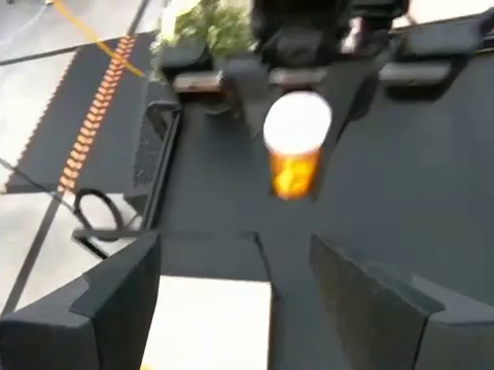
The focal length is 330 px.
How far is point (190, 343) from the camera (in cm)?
39.2
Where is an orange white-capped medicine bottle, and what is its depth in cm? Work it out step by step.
Pixel: (298, 118)
Endpoints: (264, 134), (319, 151)
Size in the image = √((319 − 264)² + (151 − 134)²) = 58 px
Real size ≈ 2.5 cm
Depth = focal length × real size ÷ size in the image = 330 × 2.5 ÷ 58 = 14.2 cm
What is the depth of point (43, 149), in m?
2.187
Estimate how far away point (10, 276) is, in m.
1.712
